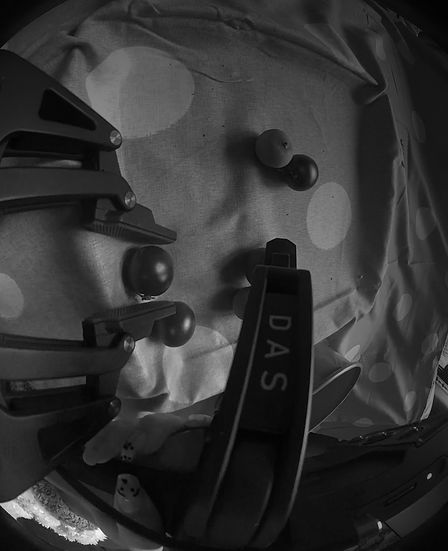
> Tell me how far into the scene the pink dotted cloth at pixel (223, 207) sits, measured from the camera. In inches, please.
about 5.3 in
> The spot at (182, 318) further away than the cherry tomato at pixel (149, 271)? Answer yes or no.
yes
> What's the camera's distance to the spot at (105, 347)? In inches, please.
about 2.6 in
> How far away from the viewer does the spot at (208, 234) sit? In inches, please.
about 5.4 in
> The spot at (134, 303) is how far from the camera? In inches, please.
about 4.7 in
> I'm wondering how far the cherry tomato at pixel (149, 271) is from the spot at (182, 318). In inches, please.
about 1.5 in
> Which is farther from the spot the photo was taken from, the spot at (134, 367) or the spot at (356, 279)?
the spot at (356, 279)
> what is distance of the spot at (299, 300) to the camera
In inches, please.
about 2.1 in
